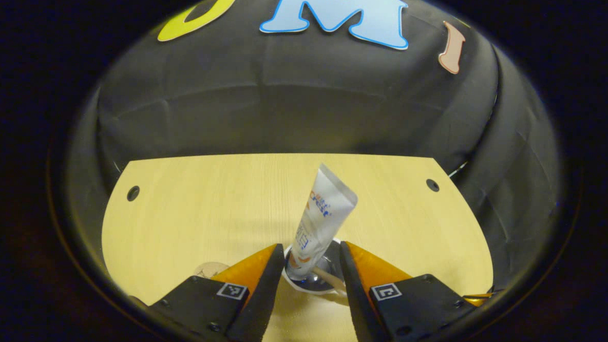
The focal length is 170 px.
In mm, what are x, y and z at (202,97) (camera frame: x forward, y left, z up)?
(353, 285, 234)

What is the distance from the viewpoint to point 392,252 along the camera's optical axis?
0.261 m

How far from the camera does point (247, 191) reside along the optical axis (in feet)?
1.181

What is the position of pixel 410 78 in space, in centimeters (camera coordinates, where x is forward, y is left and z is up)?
(35.1, -32.5, 33.2)

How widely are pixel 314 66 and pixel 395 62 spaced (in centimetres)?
24.0

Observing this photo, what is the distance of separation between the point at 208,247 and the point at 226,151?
1.138 feet

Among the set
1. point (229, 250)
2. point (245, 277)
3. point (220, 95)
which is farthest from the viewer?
point (220, 95)

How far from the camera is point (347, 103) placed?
42.2 cm

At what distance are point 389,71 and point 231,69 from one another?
430 mm

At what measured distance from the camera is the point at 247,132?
0.456 meters

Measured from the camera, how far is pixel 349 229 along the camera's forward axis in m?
0.303

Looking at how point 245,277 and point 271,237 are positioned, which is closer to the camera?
point 245,277

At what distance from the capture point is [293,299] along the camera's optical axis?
195mm

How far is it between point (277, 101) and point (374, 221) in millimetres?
413

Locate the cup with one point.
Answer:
(309, 276)

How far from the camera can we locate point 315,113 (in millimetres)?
437

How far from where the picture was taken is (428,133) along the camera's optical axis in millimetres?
508

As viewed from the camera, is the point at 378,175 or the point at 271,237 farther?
the point at 378,175
